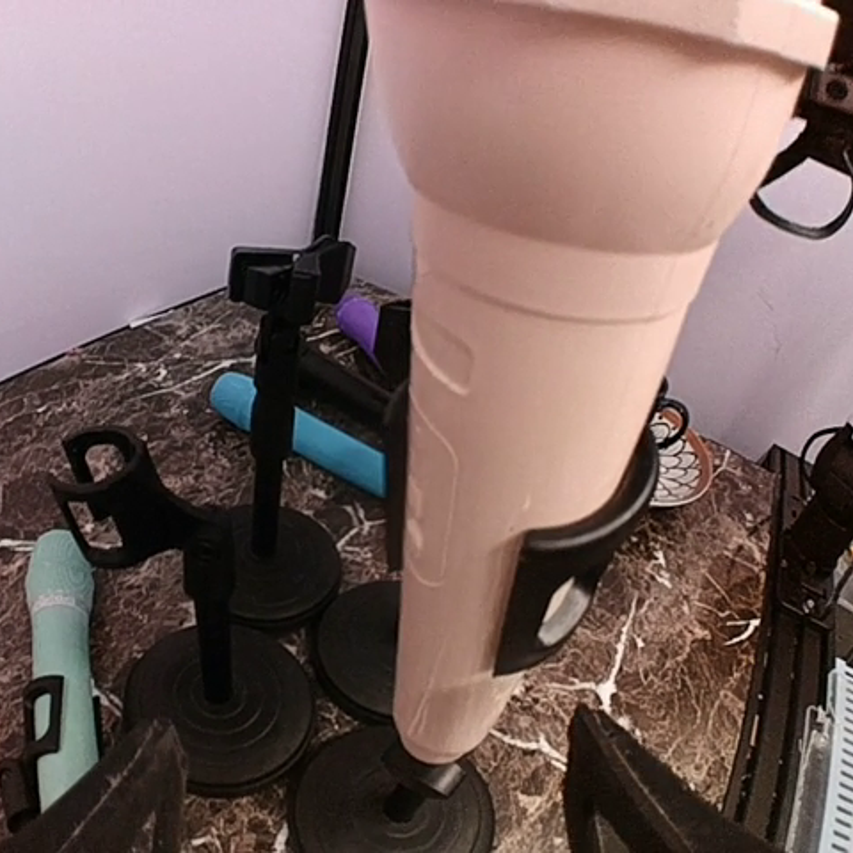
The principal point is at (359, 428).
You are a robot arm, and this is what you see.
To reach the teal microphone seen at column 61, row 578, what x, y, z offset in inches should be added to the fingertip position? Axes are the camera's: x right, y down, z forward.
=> -7.2, 1.4, 9.3
